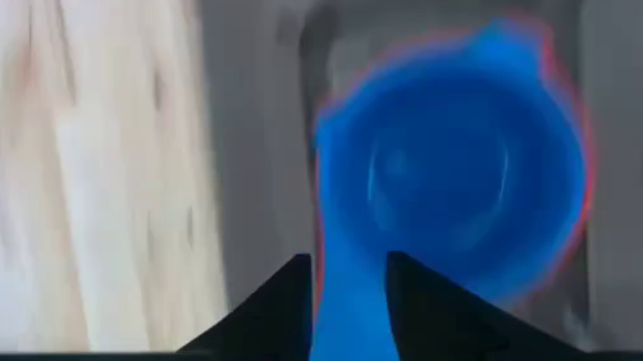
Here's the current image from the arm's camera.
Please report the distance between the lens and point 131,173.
I'd estimate 0.231 m.
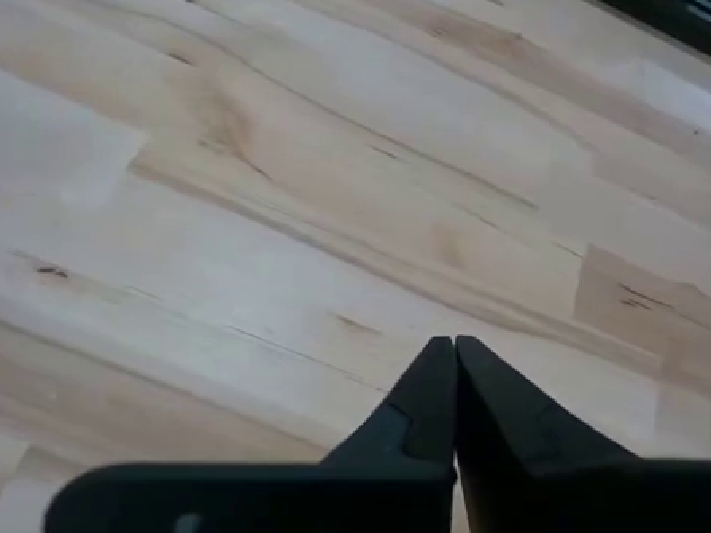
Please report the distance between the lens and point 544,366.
I'd estimate 0.232 m.
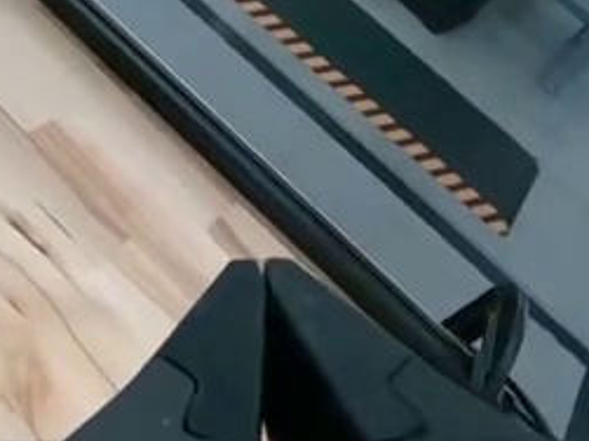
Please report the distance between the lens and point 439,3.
I'd estimate 2.782 m.
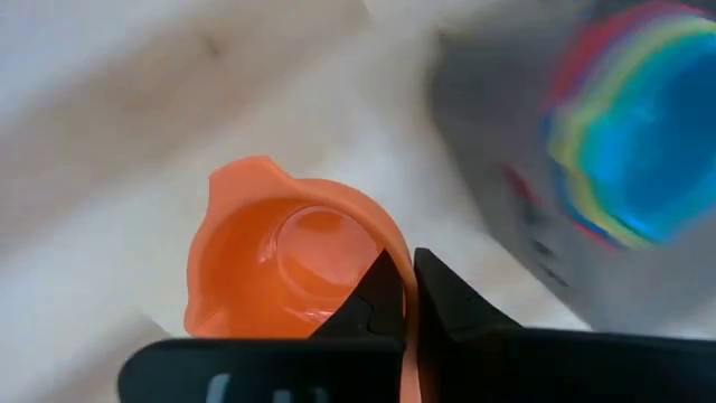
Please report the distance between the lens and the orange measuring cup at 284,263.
I'd estimate 0.122 m.
